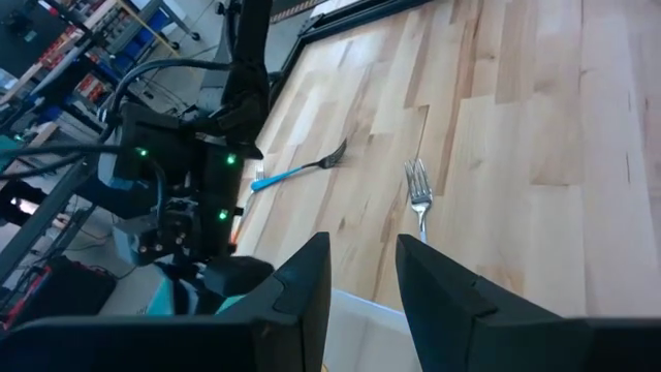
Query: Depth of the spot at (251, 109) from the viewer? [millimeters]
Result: 341mm
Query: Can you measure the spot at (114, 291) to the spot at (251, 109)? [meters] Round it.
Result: 2.50m
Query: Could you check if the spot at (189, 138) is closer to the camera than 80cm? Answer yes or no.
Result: yes
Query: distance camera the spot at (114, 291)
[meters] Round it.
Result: 2.26m
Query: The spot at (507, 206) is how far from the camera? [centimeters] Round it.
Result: 34cm
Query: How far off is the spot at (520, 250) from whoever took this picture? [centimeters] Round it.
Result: 31cm
